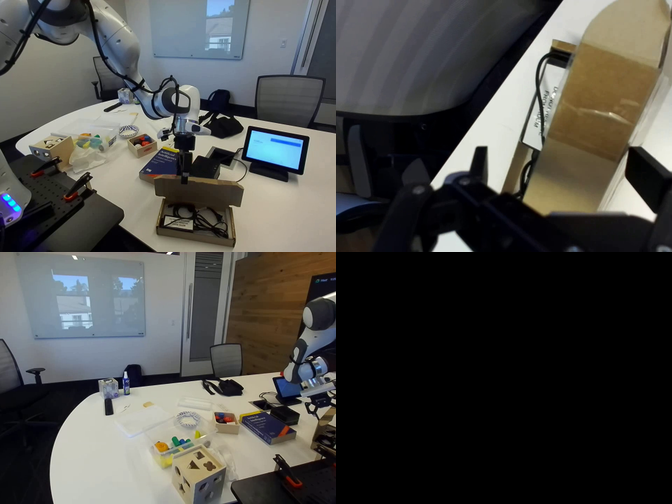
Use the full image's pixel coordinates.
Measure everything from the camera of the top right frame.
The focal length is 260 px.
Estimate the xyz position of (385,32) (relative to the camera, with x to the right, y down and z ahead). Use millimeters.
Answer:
(-204, -161, 447)

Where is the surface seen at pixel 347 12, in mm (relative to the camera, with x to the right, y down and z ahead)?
(-243, -176, 404)

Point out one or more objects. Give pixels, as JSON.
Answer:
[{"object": "lid", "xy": [593, 126]}]

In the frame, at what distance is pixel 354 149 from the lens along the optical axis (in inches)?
33.21

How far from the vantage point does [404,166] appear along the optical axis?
0.937 meters

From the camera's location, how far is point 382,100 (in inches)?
21.87

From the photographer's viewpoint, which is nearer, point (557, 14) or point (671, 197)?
point (671, 197)

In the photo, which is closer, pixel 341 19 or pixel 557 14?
pixel 557 14

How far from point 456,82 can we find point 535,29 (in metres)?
0.277

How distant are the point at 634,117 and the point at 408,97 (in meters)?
0.526

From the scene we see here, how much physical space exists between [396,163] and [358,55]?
544mm

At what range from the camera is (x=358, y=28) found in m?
0.426

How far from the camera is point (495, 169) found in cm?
40.6

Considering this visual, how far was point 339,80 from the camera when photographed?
486mm

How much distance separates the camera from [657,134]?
0.271 meters

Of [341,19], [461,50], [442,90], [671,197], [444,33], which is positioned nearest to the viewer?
[671,197]

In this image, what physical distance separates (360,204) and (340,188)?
1.851 feet

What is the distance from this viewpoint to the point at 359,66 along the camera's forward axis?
18.87 inches
